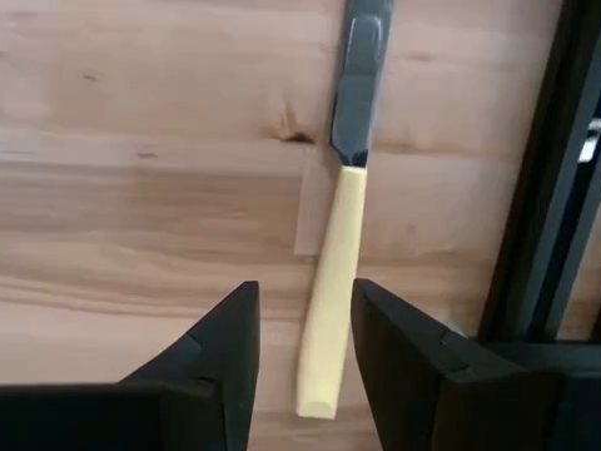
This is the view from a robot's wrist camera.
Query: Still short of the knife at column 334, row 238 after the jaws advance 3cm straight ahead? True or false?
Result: True
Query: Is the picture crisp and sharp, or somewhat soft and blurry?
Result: Somewhat soft and blurry
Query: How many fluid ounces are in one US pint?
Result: 16 fluid ounces
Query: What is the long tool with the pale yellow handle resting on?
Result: It is resting on a wooden surface.
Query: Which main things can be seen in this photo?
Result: A yellow-handled tool, a wooden surface, black gripper fingers and a black frame
